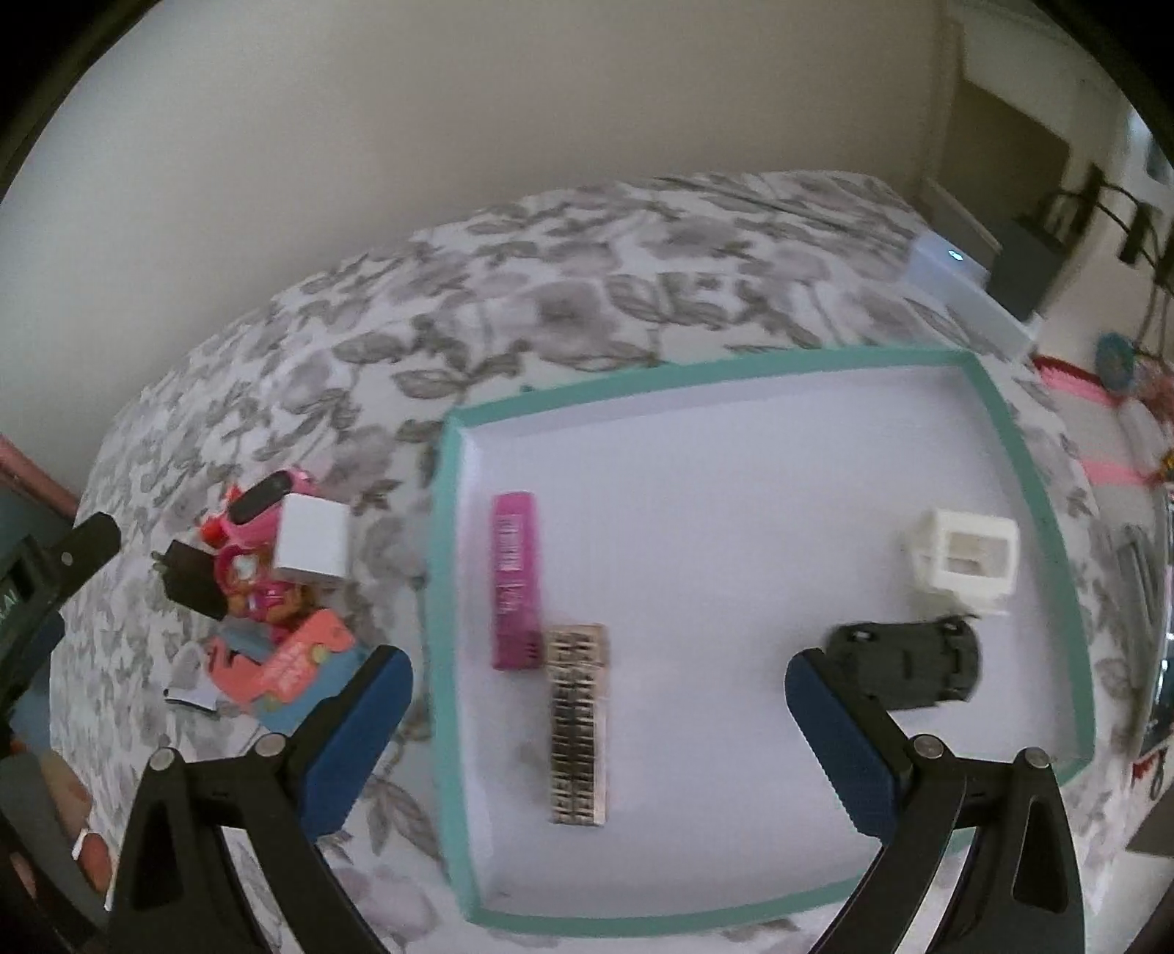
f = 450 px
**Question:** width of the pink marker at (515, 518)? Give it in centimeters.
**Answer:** 2.0 centimeters

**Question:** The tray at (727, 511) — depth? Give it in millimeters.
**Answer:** 200 millimeters

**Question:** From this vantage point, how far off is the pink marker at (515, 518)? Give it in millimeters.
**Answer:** 204 millimeters

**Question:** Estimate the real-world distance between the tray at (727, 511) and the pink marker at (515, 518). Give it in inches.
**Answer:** 3.8 inches

